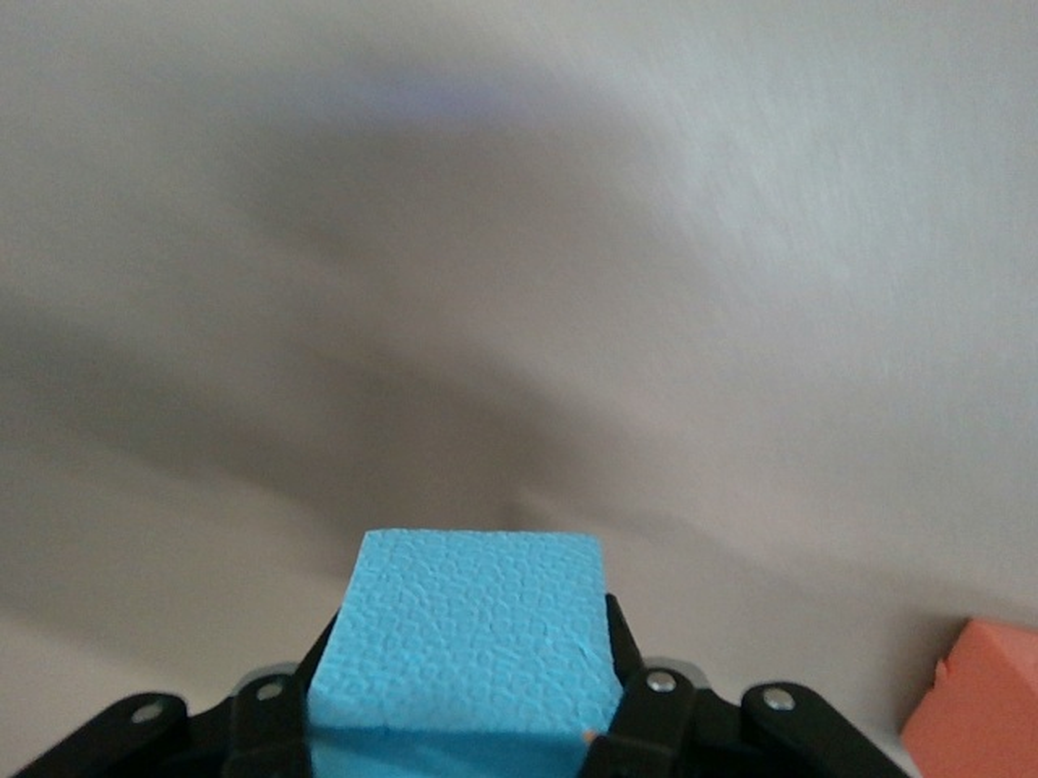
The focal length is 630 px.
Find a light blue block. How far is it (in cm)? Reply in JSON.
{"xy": [466, 665], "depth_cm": 11.8}
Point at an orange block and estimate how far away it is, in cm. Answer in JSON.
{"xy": [970, 728], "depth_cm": 19.6}
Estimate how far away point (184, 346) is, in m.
0.193
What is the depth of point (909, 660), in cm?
21.6
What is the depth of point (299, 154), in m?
0.170
